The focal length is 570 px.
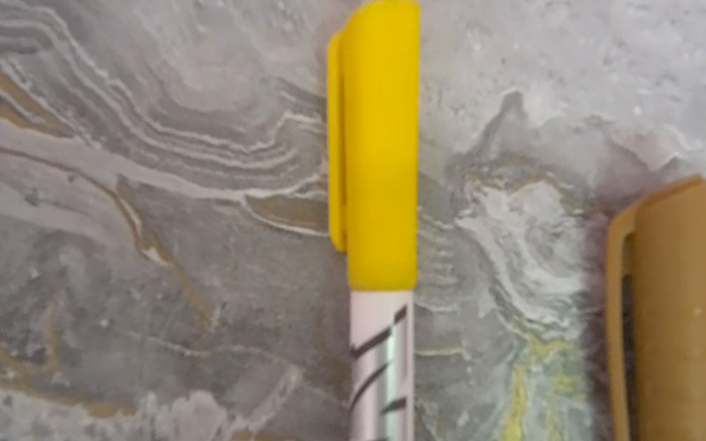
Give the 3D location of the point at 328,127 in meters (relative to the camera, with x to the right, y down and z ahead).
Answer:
(-0.004, -0.014, 0.099)

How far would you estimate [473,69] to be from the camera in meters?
0.101

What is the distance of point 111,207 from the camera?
0.097 metres

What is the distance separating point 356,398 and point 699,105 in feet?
0.255

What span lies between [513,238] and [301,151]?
39mm

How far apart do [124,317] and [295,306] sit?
2.8 cm

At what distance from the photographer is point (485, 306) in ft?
0.323

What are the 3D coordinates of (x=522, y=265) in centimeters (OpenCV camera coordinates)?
(3.0, 0.8, 9.9)

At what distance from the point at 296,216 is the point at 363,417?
0.033m

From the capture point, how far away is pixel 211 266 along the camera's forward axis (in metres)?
0.097

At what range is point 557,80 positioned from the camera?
0.333 feet

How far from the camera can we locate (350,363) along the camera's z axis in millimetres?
97

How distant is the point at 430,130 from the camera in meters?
0.100

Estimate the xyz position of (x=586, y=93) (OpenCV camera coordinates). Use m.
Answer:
(0.041, -0.021, 0.102)

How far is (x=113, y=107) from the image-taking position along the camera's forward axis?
0.321 feet

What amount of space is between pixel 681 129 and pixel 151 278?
0.313 feet

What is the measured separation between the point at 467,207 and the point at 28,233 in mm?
73

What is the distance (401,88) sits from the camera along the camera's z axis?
0.089 metres
